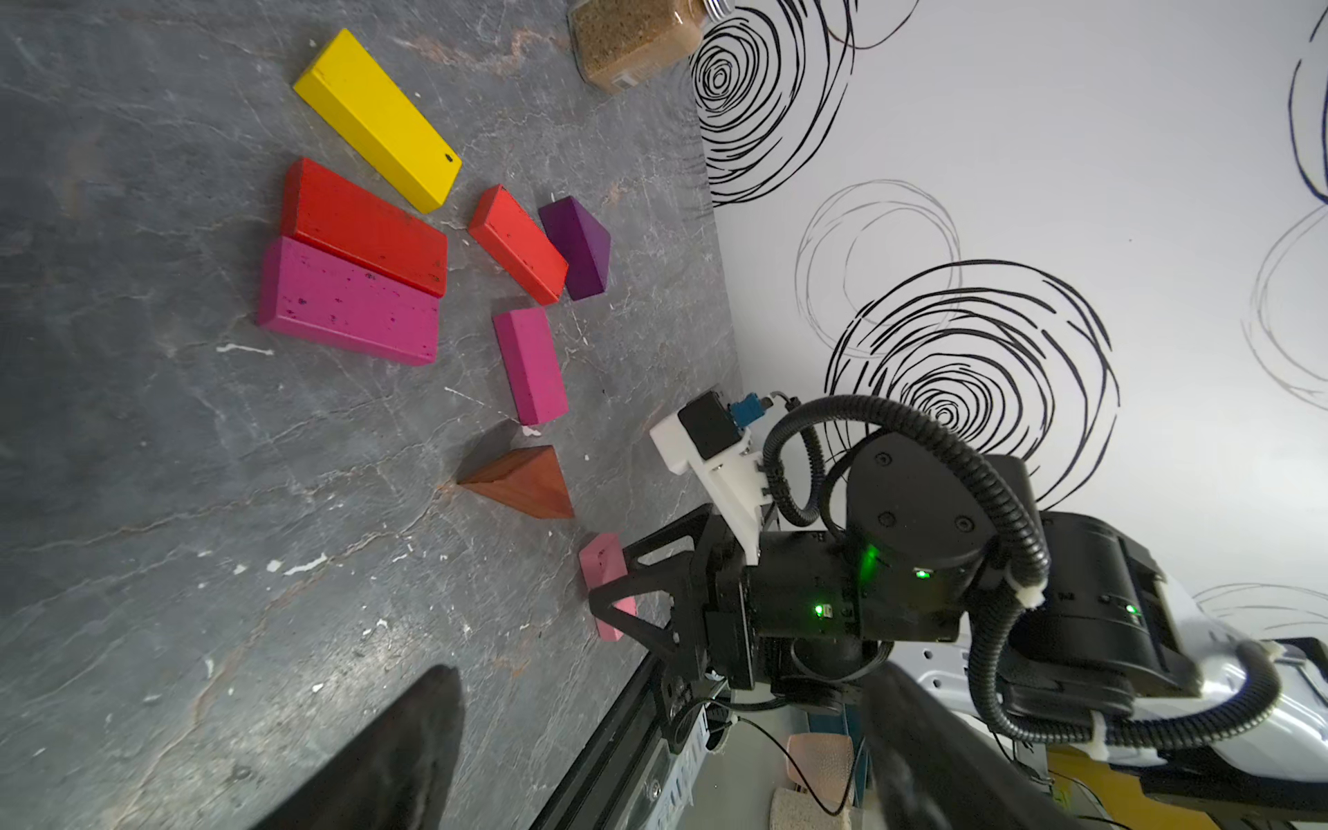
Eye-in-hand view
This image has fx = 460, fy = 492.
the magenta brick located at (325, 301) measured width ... 1.2 inches
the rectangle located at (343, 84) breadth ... 1.3 inches
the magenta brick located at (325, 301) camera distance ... 6.7 inches
